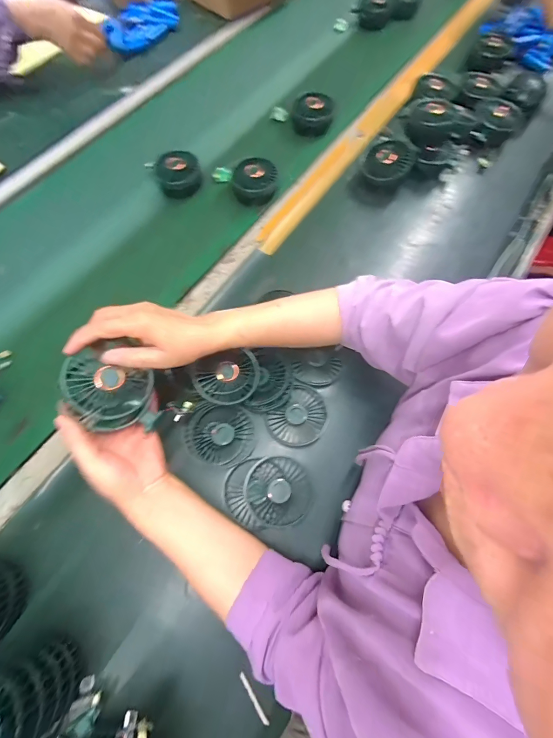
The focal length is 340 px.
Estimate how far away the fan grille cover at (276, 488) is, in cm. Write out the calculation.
Endpoints: (276, 456), (276, 527)
Actual size ≈ 9.2 cm
Size in the image = 527 - 456 = 71 px
Depth = focal length × actual size / size in the image = 340 × 9.2 / 71 = 44.1 cm
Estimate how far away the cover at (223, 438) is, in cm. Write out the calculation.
Endpoints: (183, 434), (255, 434)
Actual size ≈ 9.9 cm
Size in the image = 255 - 183 = 72 px
Depth = focal length × actual size / size in the image = 340 × 9.9 / 72 = 46.8 cm
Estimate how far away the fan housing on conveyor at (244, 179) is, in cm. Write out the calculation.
Endpoints: (212, 177), (277, 177)
Actual size ≈ 12.1 cm
Size in the image = 277 - 212 = 65 px
Depth = focal length × actual size / size in the image = 340 × 12.1 / 65 = 63.3 cm
